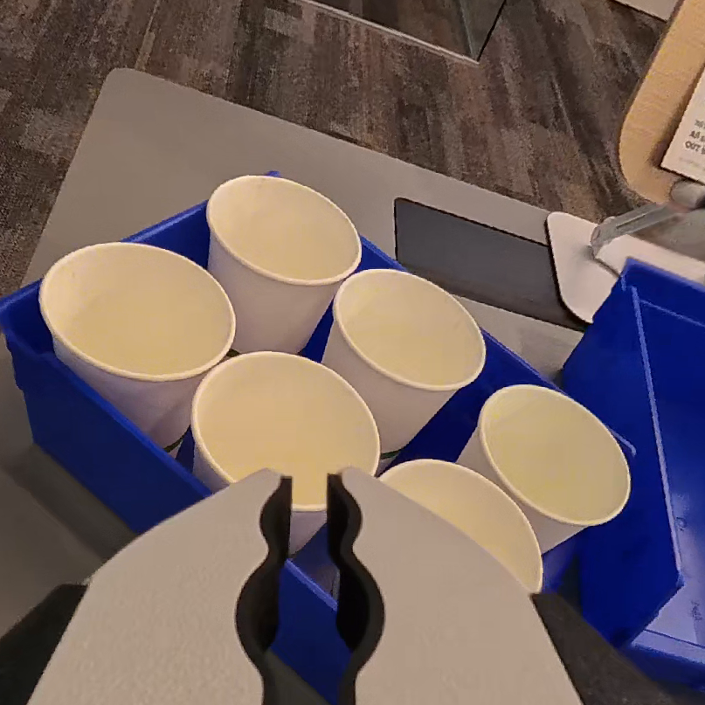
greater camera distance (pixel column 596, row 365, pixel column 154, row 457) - pixel column 596, row 365
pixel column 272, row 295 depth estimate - 40.3 cm
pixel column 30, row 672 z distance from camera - 7.3 cm
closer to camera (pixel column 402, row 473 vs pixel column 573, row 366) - pixel column 402, row 473
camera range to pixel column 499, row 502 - 33.7 cm
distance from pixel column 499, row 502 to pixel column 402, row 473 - 5.1 cm
